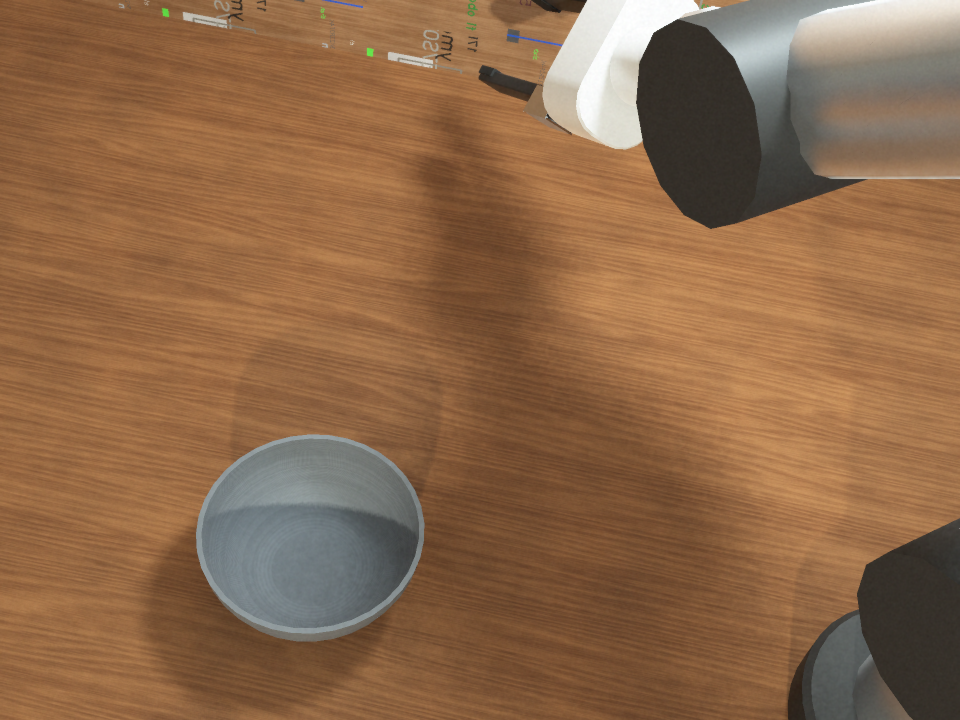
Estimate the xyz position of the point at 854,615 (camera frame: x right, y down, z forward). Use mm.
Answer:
(215, 146, 680)

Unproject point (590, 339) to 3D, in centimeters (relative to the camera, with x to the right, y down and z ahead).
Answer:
(7.8, -1.4, 83.4)

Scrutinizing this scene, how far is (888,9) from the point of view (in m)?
0.478

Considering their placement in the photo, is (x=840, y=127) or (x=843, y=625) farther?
(x=843, y=625)

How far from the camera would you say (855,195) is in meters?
0.948

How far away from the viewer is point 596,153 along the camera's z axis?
95.3cm

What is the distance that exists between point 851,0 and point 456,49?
0.487 meters

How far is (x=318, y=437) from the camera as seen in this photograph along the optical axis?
0.704m

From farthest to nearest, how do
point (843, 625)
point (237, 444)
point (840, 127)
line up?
point (237, 444) > point (843, 625) > point (840, 127)

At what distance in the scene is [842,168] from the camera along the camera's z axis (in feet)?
1.692

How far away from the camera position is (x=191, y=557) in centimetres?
70.6

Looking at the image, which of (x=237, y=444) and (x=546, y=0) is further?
(x=546, y=0)

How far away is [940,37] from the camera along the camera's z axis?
441mm

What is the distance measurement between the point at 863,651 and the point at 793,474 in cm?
14.3

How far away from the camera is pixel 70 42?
0.982 meters

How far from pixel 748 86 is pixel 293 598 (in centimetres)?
38.6

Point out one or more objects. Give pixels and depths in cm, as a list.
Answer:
- bowl (310,537): 71.6 cm

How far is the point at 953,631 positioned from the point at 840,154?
8.35 inches
